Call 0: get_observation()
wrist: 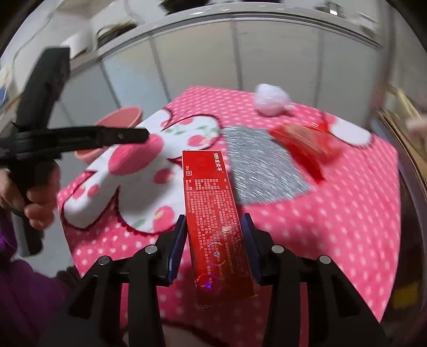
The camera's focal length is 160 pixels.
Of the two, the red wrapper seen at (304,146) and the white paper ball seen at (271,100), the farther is the white paper ball.
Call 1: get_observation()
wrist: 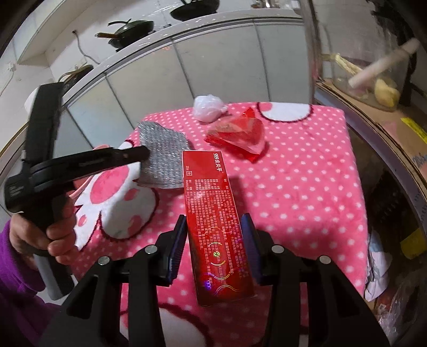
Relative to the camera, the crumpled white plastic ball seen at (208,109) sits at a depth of 0.303 metres.
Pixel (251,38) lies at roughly 0.555 metres from the camera.
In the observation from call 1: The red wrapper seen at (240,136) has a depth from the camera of 0.198 metres.
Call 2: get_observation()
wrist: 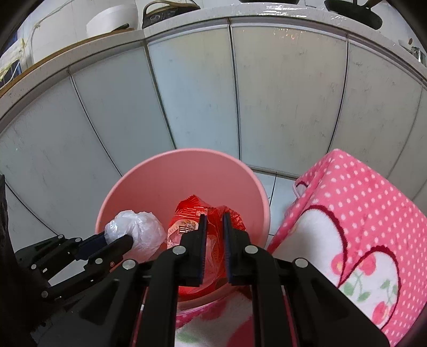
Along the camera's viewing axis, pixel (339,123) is 0.458 metres out.
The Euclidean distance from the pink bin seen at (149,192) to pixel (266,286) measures 0.256 metres.
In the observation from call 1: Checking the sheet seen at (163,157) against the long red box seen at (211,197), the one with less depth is the long red box.
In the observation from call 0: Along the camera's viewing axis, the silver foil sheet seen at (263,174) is 0.188 metres out.
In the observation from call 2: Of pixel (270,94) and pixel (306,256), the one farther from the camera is pixel (270,94).
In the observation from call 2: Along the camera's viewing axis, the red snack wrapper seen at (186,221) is 0.124 metres out.
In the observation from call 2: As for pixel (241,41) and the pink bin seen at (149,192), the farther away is pixel (241,41).
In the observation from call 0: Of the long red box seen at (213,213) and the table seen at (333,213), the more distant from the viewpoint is the table.
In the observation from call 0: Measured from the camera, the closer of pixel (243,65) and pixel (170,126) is pixel (170,126).
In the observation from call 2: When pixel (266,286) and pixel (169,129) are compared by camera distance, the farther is pixel (169,129).
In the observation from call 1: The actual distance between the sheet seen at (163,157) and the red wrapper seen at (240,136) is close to 0.108 metres.
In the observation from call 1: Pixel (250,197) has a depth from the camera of 0.191 metres.
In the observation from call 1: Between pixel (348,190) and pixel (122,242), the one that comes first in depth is pixel (348,190).
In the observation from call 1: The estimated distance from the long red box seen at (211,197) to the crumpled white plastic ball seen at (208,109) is 0.230 metres.
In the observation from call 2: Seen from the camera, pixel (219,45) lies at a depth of 0.441 metres.
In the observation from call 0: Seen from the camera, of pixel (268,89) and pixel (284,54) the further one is pixel (284,54).
